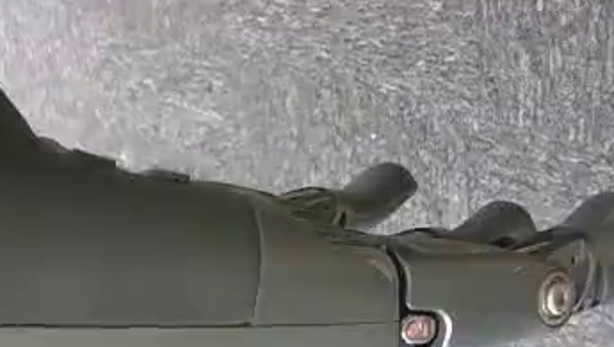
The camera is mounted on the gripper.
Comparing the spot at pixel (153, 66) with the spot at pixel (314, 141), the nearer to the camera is the spot at pixel (314, 141).
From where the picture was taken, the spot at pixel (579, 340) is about 30.1 inches away.
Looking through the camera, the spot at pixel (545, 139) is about 28.4 inches away.
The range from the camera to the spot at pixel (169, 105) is 52.3 inches.
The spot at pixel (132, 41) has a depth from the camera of 53.7 inches.
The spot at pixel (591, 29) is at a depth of 25.2 inches.
